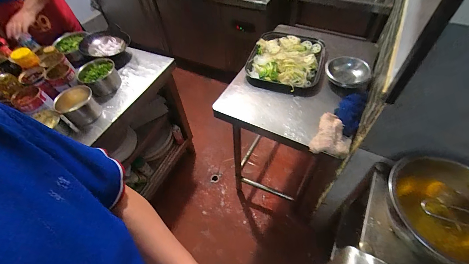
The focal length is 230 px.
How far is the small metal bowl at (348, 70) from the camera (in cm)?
89.9
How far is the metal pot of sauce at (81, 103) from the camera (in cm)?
95.2
